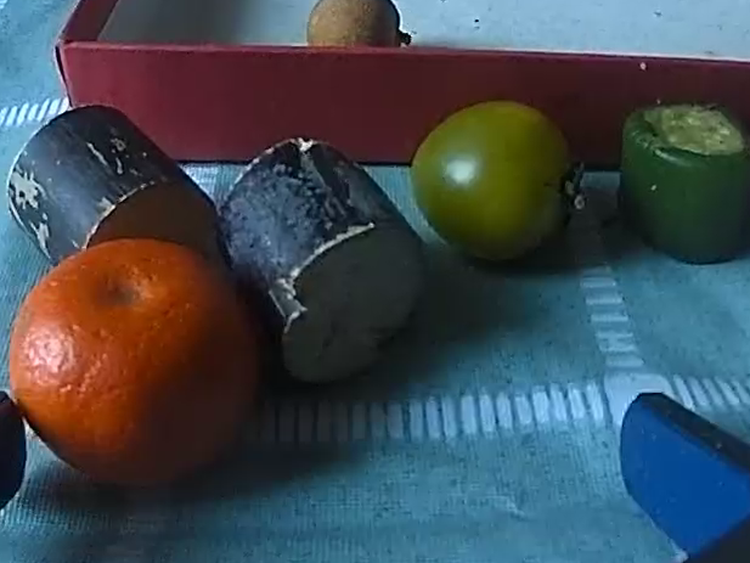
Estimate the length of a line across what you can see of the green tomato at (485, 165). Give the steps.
True size ≈ 3.3 cm
Opposite edges: (450, 115), (541, 243)
Size in the image = √((541 - 450)² + (243 - 115)²) = 157 px
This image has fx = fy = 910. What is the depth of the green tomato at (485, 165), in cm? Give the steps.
Distance from the camera = focal length · true size / size in the image = 910 · 3.3 / 157 = 19.1 cm
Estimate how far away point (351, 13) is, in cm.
24.0
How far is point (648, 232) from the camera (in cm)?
19.6
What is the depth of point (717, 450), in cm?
10.7
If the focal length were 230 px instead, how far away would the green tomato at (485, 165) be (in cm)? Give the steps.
Distance from the camera = focal length · true size / size in the image = 230 · 3.3 / 157 = 4.8 cm
